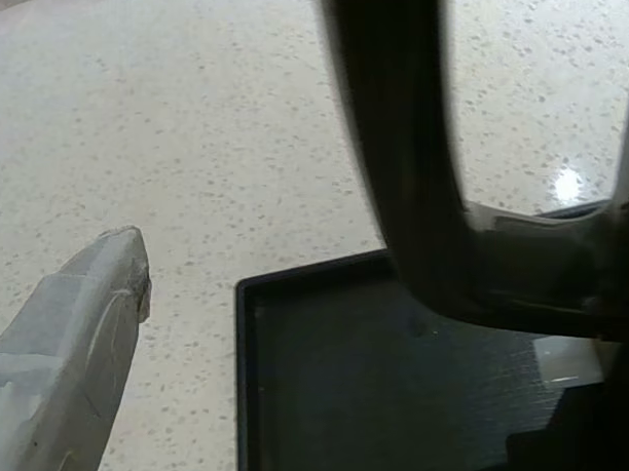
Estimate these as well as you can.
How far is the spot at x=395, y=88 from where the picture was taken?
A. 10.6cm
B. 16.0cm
A
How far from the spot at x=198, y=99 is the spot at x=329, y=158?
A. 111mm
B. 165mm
A
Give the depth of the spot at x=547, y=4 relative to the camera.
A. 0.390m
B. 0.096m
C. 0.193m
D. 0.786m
A
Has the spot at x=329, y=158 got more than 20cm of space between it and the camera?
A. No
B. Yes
B
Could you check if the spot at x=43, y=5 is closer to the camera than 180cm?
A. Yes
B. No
B
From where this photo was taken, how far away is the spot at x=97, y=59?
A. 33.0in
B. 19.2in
B
